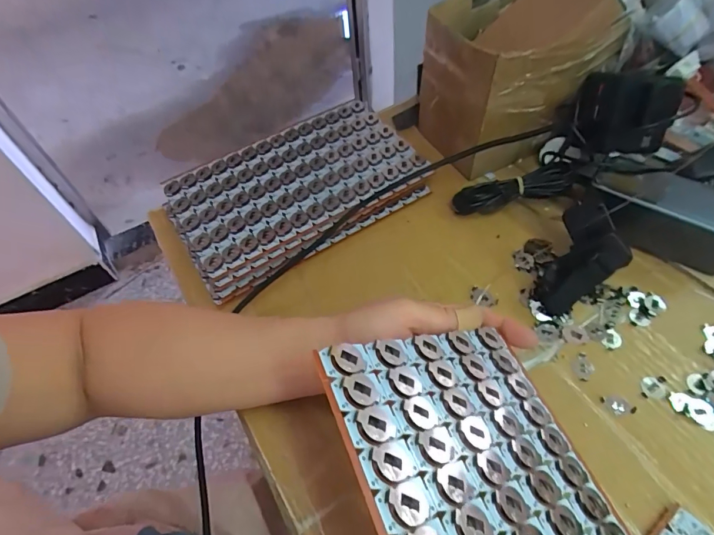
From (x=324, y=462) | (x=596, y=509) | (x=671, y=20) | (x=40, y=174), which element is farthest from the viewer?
(x=40, y=174)

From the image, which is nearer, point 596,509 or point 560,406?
point 596,509

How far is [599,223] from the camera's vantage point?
13.73 inches

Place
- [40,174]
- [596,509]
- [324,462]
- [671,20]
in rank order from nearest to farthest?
[596,509] < [324,462] < [671,20] < [40,174]

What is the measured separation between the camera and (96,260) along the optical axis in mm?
1330

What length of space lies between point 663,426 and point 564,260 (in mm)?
142

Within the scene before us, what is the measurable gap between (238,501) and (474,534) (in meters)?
0.321

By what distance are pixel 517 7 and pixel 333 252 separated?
0.970ft

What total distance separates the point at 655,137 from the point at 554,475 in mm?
348

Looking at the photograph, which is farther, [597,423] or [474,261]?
[474,261]

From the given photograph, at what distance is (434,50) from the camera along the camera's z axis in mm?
426

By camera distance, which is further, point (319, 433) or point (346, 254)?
point (346, 254)

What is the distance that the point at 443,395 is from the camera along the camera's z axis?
24.0cm

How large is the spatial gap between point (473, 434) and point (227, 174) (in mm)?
359

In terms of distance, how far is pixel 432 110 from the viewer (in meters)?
0.482

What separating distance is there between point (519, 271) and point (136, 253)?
133.0 cm

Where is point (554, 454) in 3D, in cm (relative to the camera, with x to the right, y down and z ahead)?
(11.6, 10.9, 25.2)

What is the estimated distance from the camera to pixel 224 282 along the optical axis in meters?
0.391

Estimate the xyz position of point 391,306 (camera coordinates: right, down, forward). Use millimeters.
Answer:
(23, 26, 291)

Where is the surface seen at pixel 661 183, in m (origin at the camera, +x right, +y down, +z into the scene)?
(0.263, -0.072, 0.371)

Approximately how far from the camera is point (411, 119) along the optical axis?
53.0 centimetres

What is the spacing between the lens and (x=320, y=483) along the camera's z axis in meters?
0.309

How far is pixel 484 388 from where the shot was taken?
0.257m
